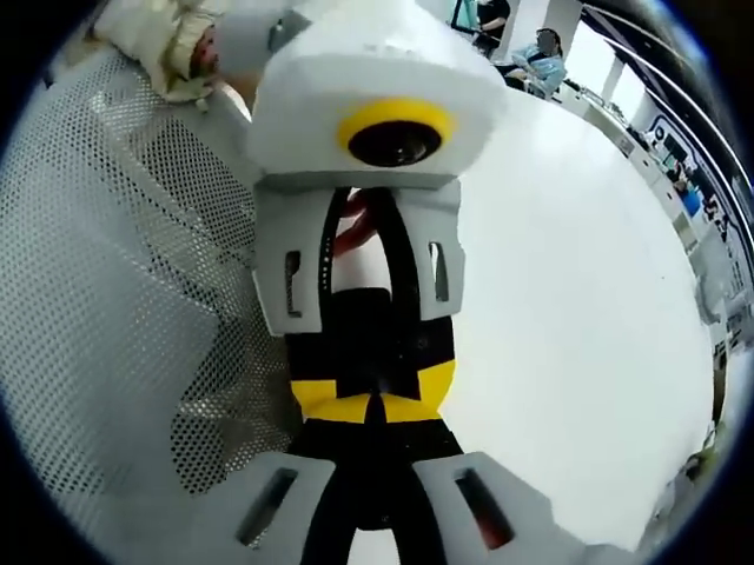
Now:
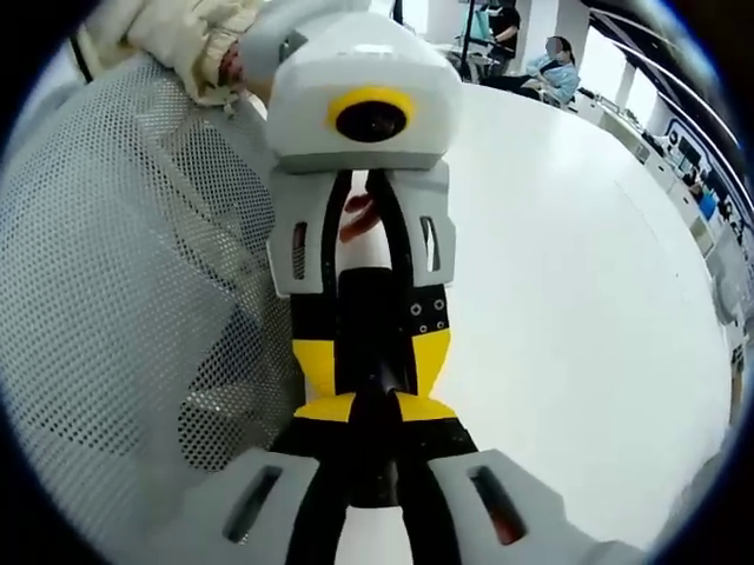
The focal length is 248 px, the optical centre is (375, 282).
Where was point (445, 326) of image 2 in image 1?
[452, 357]
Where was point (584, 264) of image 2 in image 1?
[577, 270]
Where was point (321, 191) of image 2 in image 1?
[315, 212]
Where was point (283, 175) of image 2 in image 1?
[272, 194]
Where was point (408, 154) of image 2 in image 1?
[426, 175]
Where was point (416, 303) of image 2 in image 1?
[423, 337]
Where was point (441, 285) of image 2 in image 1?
[448, 316]
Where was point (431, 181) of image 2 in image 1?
[442, 201]
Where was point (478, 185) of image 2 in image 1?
[472, 185]
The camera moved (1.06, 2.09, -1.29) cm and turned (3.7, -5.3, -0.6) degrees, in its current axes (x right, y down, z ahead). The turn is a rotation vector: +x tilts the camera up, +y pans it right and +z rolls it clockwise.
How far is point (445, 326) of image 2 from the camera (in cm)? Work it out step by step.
Same point in image 1: (452, 357)
Lens distortion: small
Without the rotation = (452, 357) rotated by (-3.7, 5.3, 0.6) degrees = (479, 379)
Parallax in y = 379 - 326 = 53 px
Pixels from centre = 379 - 282 = 97 px
Depth = (focal length * move down - pixels from centre * move ahead) / parallax = (248 * 2.09 - 97 * (-1.29)) / 53 = (518.32 - (-125.13)) / 53 = 643.45 / 53 = 12.1 cm
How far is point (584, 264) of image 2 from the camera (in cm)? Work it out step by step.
Same point in image 1: (577, 270)
Lens distortion: too large to triangulate
Depth ~ 18.6 cm
